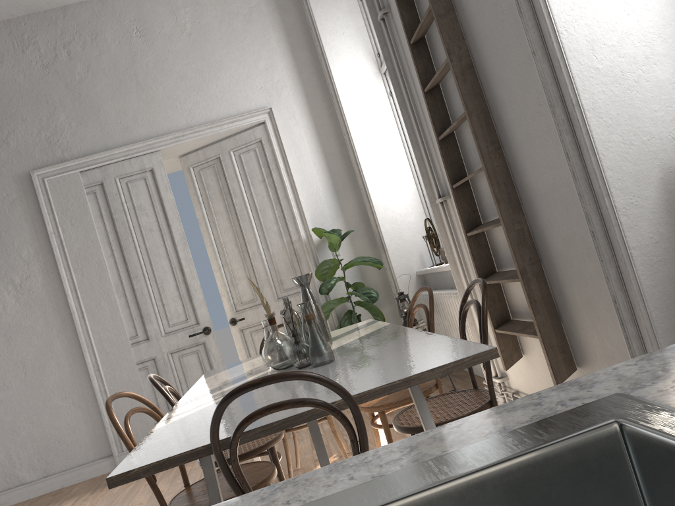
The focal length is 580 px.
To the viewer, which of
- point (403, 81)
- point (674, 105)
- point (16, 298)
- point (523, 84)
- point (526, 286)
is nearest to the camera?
point (674, 105)

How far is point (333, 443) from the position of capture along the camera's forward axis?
4.11 metres

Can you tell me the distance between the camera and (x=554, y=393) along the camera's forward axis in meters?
0.49

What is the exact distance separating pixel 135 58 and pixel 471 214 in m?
4.22

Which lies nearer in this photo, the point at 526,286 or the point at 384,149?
the point at 526,286

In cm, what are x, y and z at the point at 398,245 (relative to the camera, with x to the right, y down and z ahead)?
(58, -12, 554)

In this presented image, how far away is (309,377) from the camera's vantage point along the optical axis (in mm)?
1436

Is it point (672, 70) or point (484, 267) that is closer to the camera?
point (672, 70)

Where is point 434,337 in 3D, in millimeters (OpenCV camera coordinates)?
(361, 295, 2183)

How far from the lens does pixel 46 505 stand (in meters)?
4.90

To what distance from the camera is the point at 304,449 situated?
4166 mm

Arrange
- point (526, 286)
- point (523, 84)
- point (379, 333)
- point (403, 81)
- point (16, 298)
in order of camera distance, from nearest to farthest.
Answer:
point (523, 84), point (526, 286), point (379, 333), point (403, 81), point (16, 298)

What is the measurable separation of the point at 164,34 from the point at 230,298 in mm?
2721

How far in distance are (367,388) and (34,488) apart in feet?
16.5

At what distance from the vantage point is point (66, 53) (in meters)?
5.70

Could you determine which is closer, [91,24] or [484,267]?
[484,267]

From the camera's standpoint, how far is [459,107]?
2.88 meters

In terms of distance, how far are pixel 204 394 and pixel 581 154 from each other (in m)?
1.80

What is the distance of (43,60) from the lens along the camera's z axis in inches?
223

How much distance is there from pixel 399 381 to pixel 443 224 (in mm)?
2176

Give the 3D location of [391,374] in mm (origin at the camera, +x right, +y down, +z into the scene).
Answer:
(159, 341, 1708)

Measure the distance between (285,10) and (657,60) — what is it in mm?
4701

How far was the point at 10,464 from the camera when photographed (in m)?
5.39
